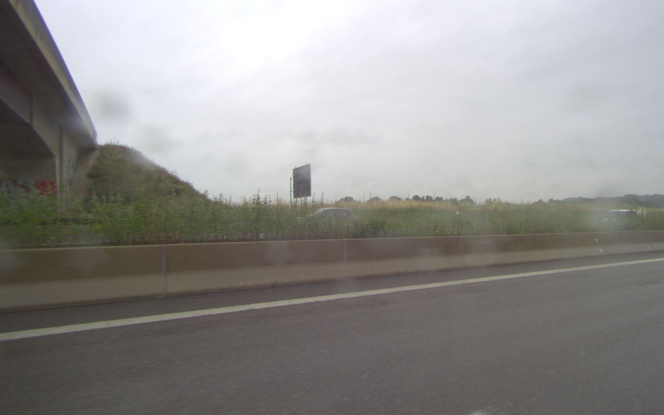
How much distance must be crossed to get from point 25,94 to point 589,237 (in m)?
25.5

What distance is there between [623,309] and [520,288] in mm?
1594

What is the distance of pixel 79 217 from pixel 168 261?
5.93 ft

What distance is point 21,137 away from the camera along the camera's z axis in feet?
68.5

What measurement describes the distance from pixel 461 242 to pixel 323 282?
4.15 meters

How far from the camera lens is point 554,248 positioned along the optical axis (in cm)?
1178

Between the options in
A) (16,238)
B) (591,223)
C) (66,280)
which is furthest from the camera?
(591,223)

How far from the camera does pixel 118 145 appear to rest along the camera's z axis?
33942 mm

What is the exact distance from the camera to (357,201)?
117ft

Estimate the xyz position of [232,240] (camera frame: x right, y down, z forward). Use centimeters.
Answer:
(-180, 58, 696)

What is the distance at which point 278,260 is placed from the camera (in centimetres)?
732

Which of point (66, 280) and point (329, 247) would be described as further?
point (329, 247)

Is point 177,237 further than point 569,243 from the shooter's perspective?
No

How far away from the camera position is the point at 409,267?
8.64 m

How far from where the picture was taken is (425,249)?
919cm

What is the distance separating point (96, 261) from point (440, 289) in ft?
19.1

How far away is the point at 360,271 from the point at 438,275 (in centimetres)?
179

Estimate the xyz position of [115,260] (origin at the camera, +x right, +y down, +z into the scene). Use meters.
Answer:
(-3.41, 0.80, 6.06)

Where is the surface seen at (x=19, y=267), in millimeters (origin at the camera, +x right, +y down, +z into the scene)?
(-4418, 818, 5467)

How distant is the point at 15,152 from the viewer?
2318cm

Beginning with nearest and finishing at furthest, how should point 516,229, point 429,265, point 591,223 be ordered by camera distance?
1. point 429,265
2. point 516,229
3. point 591,223

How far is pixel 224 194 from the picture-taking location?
8218mm

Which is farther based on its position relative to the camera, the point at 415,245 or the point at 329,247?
the point at 415,245
